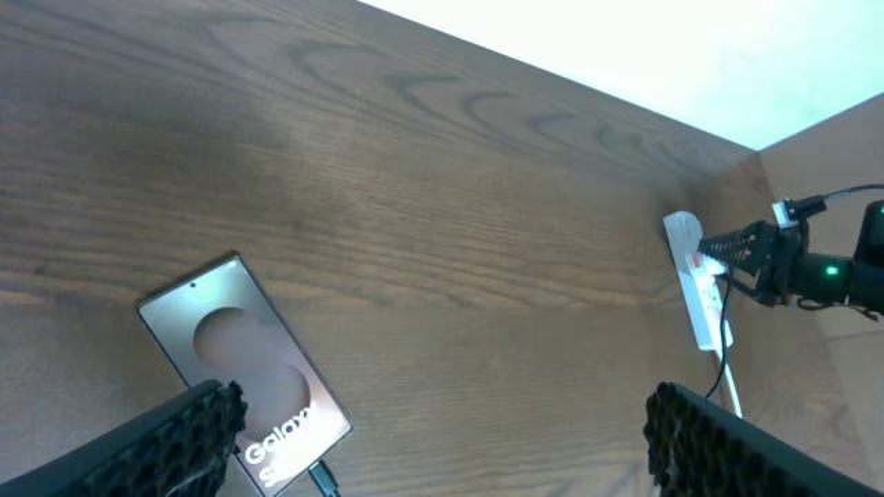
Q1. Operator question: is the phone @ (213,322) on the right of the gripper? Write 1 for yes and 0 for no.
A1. 0

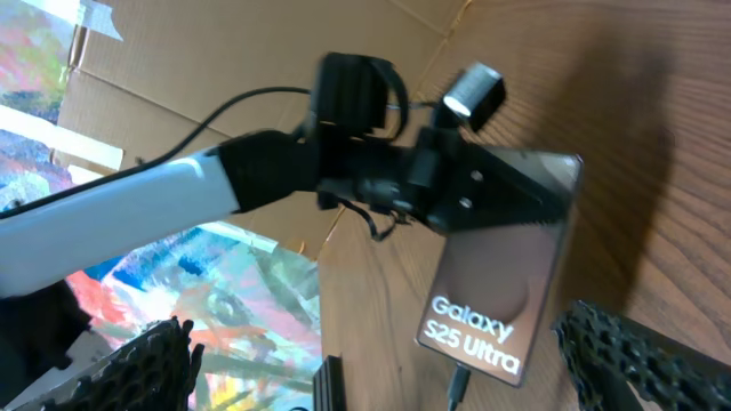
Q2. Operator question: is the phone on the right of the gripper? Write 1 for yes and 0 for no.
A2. 1

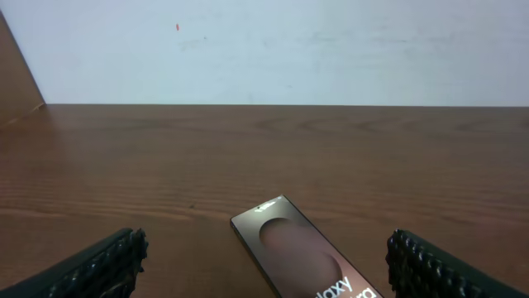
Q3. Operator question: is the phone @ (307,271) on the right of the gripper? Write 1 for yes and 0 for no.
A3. 1

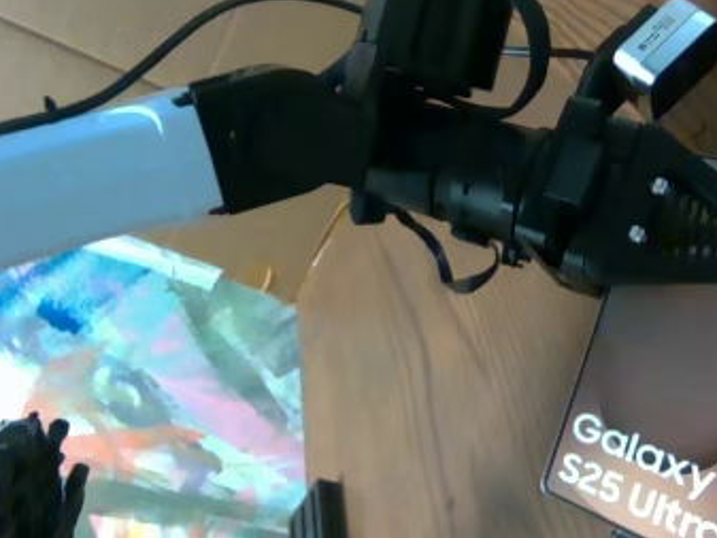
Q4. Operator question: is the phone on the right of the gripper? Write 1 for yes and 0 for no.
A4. 1

